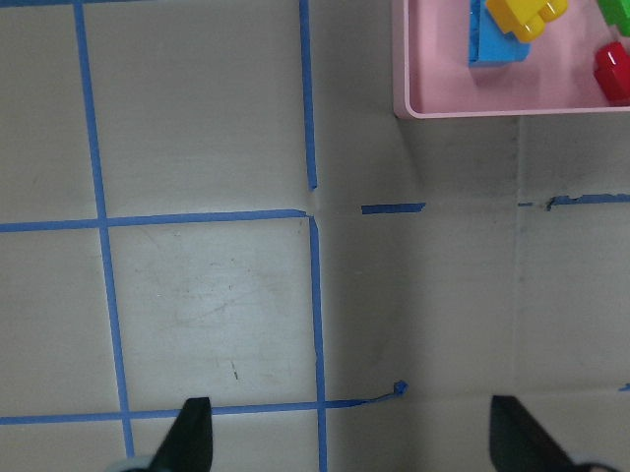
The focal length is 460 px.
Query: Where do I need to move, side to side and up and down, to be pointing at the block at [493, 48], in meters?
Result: 0.164 m right / 0.215 m up
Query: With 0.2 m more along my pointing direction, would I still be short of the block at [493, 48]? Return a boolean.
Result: true
